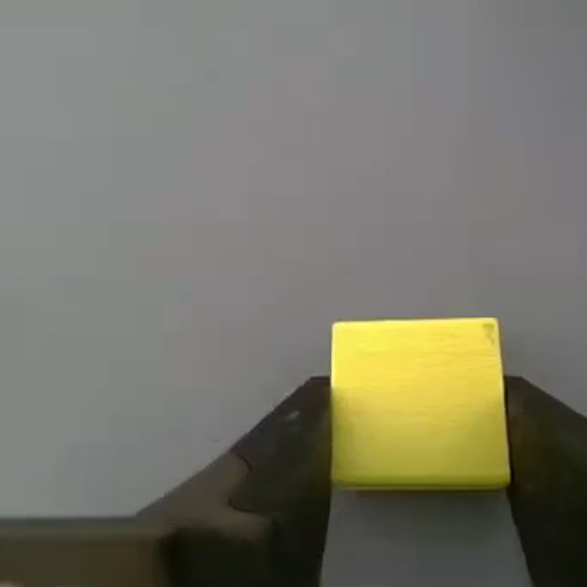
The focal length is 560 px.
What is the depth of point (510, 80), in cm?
12.3
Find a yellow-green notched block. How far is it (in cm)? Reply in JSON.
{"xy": [416, 368], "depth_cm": 9.7}
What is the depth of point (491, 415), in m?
0.094
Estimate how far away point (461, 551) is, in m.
0.095
